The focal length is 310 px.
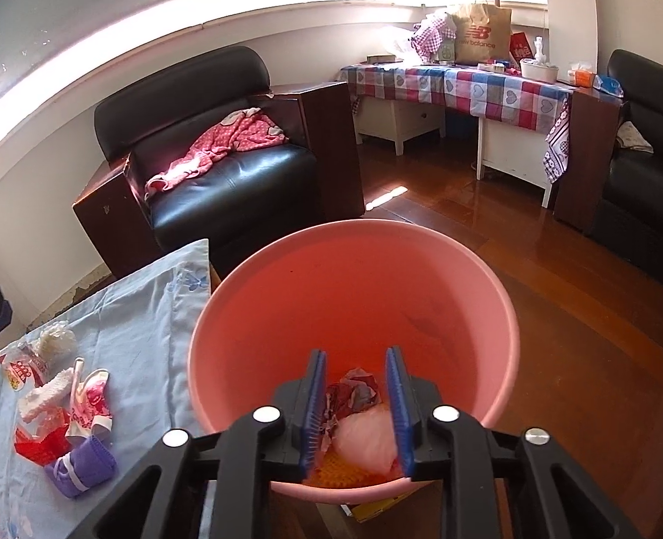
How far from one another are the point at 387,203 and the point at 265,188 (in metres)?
0.58

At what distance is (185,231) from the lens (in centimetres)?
80.0

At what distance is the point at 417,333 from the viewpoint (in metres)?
0.31

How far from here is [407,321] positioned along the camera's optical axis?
31.2 centimetres

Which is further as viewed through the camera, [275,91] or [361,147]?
[361,147]

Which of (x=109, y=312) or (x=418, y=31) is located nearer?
(x=109, y=312)

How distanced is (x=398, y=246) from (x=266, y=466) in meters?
0.22

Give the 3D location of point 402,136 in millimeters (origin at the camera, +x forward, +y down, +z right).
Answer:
(1595, -758, 390)

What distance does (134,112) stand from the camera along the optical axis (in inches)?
37.40

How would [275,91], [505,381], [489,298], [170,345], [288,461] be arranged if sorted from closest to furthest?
[288,461] → [505,381] → [489,298] → [170,345] → [275,91]

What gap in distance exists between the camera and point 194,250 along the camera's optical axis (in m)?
0.33

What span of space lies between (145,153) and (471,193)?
1383 mm

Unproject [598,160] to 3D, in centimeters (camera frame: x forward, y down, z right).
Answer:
(67.4, -37.6, 87.3)

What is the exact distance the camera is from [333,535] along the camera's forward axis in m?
0.40

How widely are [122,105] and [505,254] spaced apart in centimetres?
158.5

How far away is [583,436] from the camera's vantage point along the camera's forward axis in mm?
422

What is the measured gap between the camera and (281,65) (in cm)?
134.8

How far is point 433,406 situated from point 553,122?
1.19 meters

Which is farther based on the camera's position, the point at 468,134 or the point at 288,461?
the point at 468,134

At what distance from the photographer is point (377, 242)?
0.27m

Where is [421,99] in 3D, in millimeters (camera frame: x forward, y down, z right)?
(1250, -813, 412)

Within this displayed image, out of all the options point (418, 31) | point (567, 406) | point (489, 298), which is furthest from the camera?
point (418, 31)
